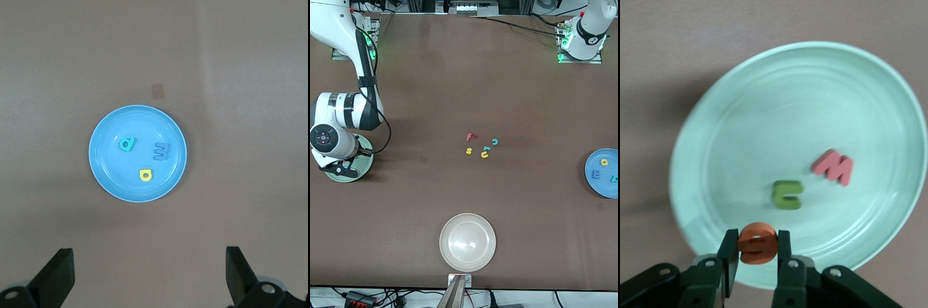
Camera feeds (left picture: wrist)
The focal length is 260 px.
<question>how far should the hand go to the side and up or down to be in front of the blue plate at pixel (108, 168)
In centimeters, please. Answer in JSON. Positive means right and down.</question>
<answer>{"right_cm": -11.3, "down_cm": 0.0}</answer>
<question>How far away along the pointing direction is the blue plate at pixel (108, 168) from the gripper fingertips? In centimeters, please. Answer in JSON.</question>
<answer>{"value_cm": 37.5}</answer>
